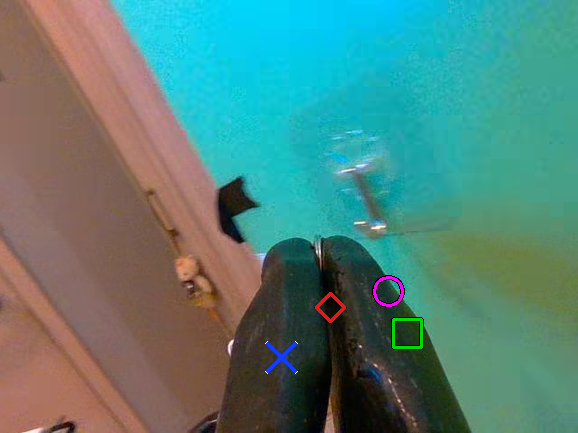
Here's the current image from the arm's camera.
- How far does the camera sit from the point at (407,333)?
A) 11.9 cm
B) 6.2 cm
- B
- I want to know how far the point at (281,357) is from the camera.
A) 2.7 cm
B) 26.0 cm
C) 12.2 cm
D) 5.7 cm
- D
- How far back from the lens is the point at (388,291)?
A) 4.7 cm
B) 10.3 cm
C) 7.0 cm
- C
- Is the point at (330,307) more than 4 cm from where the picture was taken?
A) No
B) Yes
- B
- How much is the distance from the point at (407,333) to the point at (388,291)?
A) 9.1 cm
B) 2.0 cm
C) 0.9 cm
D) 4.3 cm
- C
